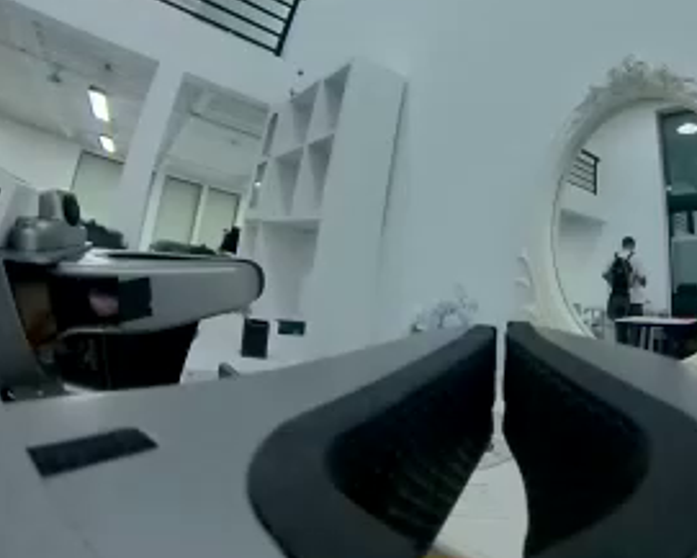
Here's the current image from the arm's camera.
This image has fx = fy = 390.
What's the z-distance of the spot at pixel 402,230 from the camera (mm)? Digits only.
1376

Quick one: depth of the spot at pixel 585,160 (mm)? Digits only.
765

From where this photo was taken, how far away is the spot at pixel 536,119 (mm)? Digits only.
876

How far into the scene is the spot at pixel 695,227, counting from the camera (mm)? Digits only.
556

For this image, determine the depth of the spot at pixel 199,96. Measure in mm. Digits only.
3326

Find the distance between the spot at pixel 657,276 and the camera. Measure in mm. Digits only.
636

